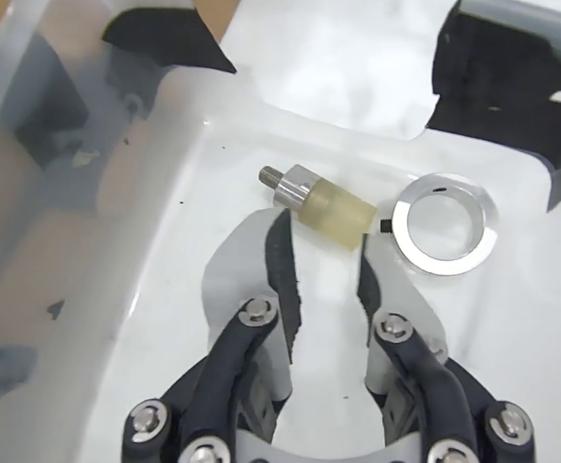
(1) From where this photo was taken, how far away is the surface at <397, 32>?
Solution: about 18.4 cm
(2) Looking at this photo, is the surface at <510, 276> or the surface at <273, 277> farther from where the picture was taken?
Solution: the surface at <510, 276>
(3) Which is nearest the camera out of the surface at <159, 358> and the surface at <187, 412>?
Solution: the surface at <187, 412>
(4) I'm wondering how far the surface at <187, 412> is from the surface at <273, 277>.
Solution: about 4.9 cm
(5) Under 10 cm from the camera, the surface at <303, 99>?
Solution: no
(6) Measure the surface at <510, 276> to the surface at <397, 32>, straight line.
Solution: about 14.7 cm
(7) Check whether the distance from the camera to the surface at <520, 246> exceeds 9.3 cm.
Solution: yes
